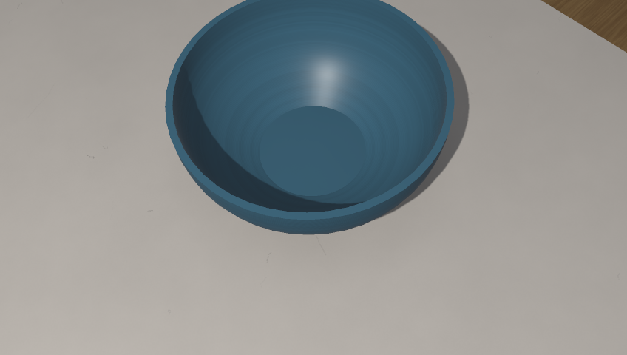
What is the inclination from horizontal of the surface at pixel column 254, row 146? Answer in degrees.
31 deg

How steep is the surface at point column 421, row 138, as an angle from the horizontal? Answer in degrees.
54 deg

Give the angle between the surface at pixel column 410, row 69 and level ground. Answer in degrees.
66 deg

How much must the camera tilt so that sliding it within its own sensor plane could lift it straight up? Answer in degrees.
60 deg

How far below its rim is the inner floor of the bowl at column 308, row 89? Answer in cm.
6 cm

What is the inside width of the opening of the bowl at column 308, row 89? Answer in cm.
15 cm

